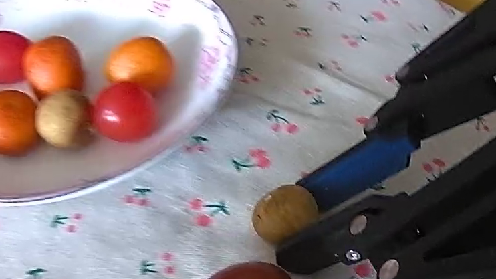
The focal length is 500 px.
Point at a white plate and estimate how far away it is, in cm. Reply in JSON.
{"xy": [98, 7], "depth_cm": 28.6}
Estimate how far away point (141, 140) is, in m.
0.226
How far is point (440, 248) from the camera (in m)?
0.125
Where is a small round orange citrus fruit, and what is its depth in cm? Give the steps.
Location: (143, 61)
Endpoints: (110, 54), (174, 70)
Size in pixels = sqrt((174 - 110)^2 + (70 - 54)^2) = 66 px
Real size: about 3.2 cm
Depth = focal length * real size / size in pixels = 500 * 3.2 / 66 = 24.2 cm
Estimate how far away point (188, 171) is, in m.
0.232
